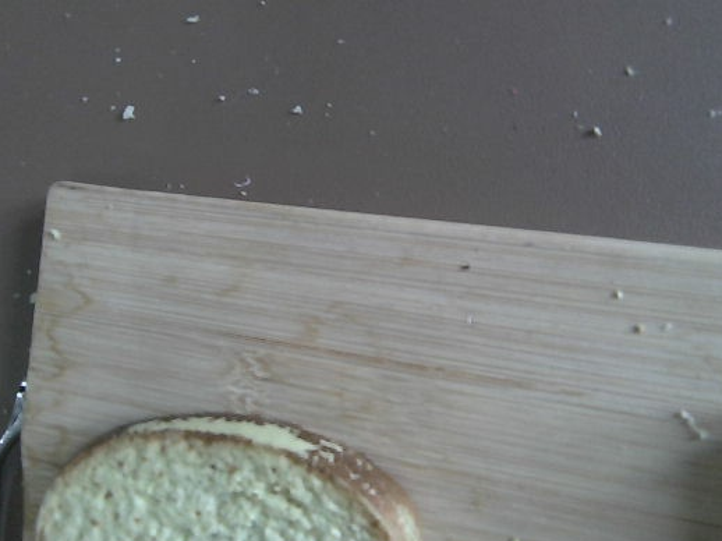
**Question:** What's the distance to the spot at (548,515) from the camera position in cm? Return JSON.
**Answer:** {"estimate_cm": 16.8}

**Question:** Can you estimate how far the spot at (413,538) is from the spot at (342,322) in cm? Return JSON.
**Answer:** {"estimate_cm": 5.9}

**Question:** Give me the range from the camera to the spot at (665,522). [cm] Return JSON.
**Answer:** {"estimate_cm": 16.2}

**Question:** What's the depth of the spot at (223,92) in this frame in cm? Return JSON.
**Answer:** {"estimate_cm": 20.5}

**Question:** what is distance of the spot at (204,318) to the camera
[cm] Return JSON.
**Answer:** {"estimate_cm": 18.6}

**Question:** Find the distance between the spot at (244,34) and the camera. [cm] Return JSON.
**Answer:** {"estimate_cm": 20.3}

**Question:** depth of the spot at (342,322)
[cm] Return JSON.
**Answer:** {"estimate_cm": 17.8}

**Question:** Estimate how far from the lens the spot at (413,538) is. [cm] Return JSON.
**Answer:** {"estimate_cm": 17.0}

